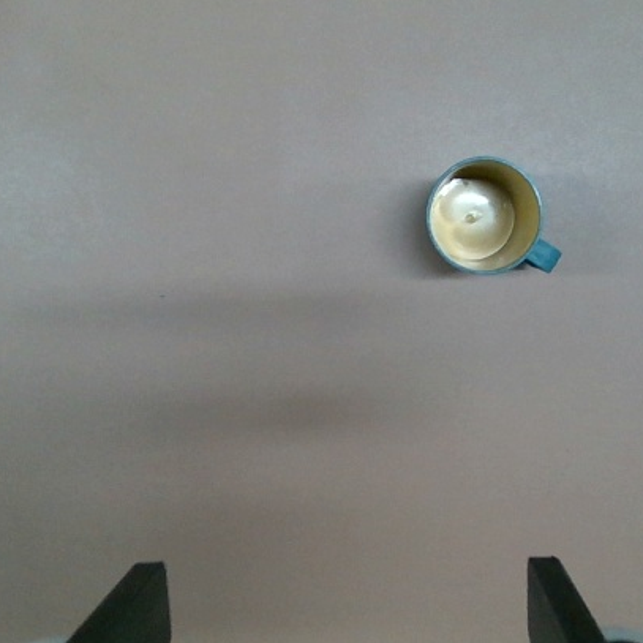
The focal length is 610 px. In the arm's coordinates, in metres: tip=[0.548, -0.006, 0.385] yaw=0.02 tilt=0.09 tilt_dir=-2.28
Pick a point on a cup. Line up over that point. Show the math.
Cup: pixel (484, 209)
Going straight down, the gripper lands at: (400, 333)
Gap right in the image ≈ 0.072 m
Gap up in the image ≈ 0.107 m
Image right, in the arm's axes = (cos(yaw), sin(yaw)) = (cos(0.02), sin(0.02)) = (1.000, 0.020)
Image up, in the arm's axes = (-sin(yaw), cos(yaw)) = (-0.020, 1.000)
Move = gap right × image right + gap up × image up = 0.072 × (1.000, 0.020) + 0.107 × (-0.020, 1.000) = (0.070, 0.108) m
New position = tip + move = (0.548, -0.006) + (0.070, 0.108) = (0.618, 0.102) m
Distance to move = √(0.070² + 0.108²) = 0.129 m
Lined up before the move (within 0.02 m)? 0.129 ≥ 0.02, so no
